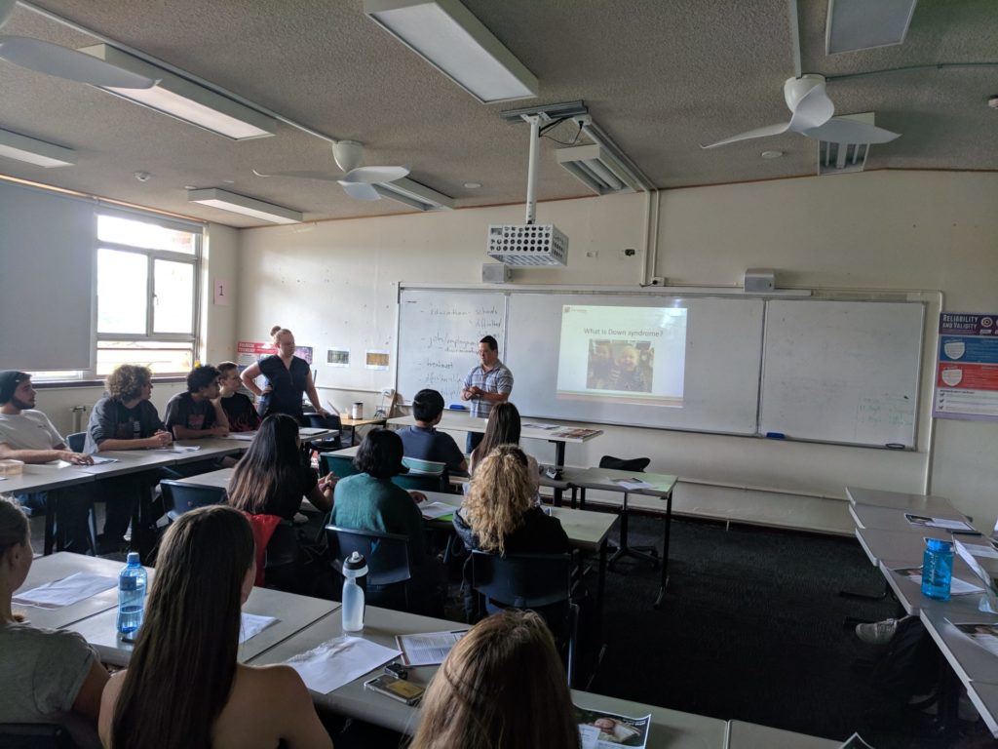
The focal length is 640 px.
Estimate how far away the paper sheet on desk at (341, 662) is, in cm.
165.5
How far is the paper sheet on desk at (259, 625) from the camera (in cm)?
185.0
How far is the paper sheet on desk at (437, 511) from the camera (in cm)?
323.6
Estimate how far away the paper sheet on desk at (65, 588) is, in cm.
202.7
